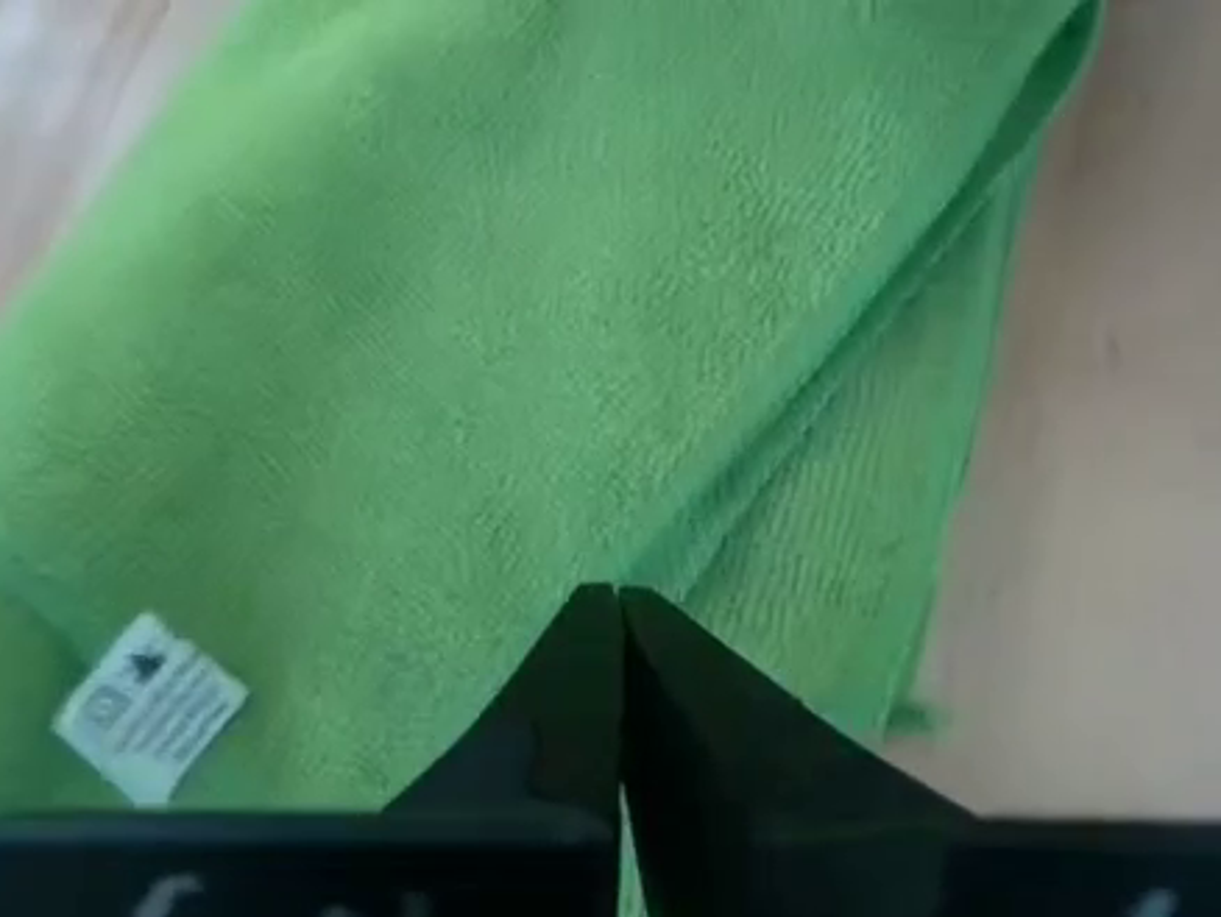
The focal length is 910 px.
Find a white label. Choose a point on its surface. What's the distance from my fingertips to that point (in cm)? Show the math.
Where the fingertips would meet: at (614, 655), depth ≈ 10.9 cm
White label: at (149, 695), depth ≈ 13.7 cm
Forward = object depth - fingertip depth = 13.7 - 10.9 = 2.8 cm
Right of the fingertips ≈ -6.8 cm
Down from the fingertips ≈ 1.1 cm
Distance = √(forward² + right² + down²) = √(2.8² + (-6.8)² + 1.1²) = 7.4 cm
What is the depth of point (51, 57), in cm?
20.6
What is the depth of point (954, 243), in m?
0.143
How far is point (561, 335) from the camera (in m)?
0.146
